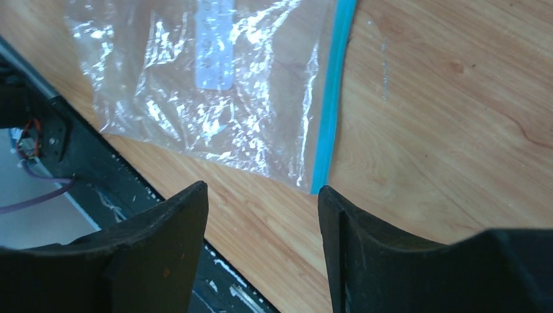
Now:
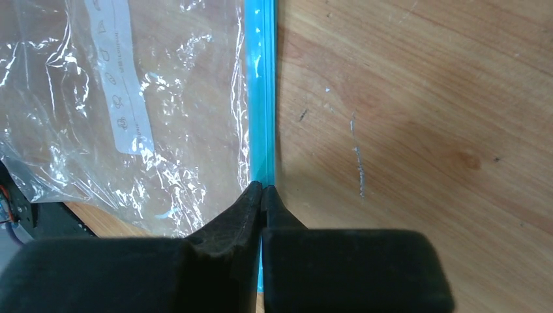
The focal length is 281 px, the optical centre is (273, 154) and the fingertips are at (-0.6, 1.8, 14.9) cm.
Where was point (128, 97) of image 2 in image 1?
[218, 40]
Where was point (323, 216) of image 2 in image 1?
[353, 118]
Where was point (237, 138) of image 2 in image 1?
[307, 64]
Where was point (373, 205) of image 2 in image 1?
[391, 105]
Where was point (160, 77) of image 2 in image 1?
[253, 22]
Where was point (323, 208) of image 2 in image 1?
[355, 111]
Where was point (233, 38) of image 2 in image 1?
out of view
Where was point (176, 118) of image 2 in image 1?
[258, 57]
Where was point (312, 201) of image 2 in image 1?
[347, 106]
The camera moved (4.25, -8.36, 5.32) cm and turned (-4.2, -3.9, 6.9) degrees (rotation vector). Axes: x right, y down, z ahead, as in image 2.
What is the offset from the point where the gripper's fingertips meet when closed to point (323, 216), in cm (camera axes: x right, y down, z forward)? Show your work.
Match in image 1: (353, 118)
Lens distortion: small
Without the rotation = (353, 118) rotated by (4.2, 3.9, -6.9) degrees = (369, 85)
Disparity in y = 85 - 216 = -131 px
Pixels from centre = 85 - 154 = -69 px
Depth = (focal length × move down - pixels from centre × move ahead) / disparity = (281 × (-8.36) - (-69) × 5.32) / (-131) = (-2349.16 - (-367.08)) / (-131) = -1982.08 / (-131) = 15.1 cm
Right of the camera = (x - centre x) × depth / focal length = (323 - 273) × 15.1 / 281 = 2.7 cm
Down from the camera = (y - centre y) × depth / focal length = (216 - 154) × 15.1 / 281 = 3.3 cm
Offset = (right, down, depth) - fingertips = (2.7, 3.3, 15.1) - (-0.6, 1.8, 14.9) = (3.3, 1.5, 0.2) cm
Would the fingertips close on that exact spot? maybe
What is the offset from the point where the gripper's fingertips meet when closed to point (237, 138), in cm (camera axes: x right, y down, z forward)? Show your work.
Match in image 1: (307, 64)
Lens distortion: small
Without the rotation = (307, 64) rotated by (4.2, 3.9, -6.9) degrees = (315, 35)
Disparity in y = 35 - 138 = -103 px
Pixels from centre = 35 - 154 = -119 px
Depth = (focal length × move down - pixels from centre × move ahead) / disparity = (281 × (-8.36) - (-119) × 5.32) / (-103) = (-2349.16 - (-633.08)) / (-103) = -1716.08 / (-103) = 16.7 cm
Right of the camera = (x - centre x) × depth / focal length = (237 - 273) × 16.7 / 281 = -2.1 cm
Down from the camera = (y - centre y) × depth / focal length = (138 - 154) × 16.7 / 281 = -1.0 cm
Offset = (right, down, depth) - fingertips = (-2.1, -1.0, 16.7) - (-0.6, 1.8, 14.9) = (-1.5, -2.8, 1.8) cm
Would the fingertips close on that exact spot? no
